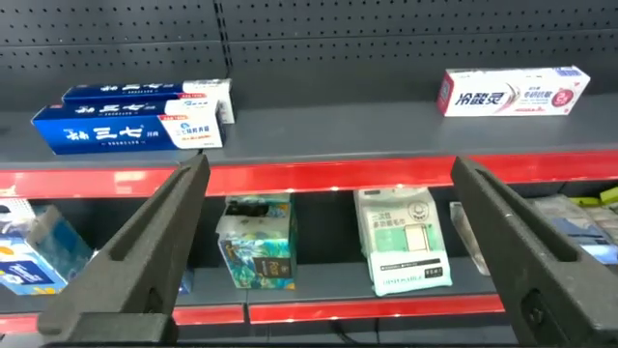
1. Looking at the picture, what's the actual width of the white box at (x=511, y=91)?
Something like 6.4 centimetres.
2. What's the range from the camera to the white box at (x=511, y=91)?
Maybe 43.3 centimetres.
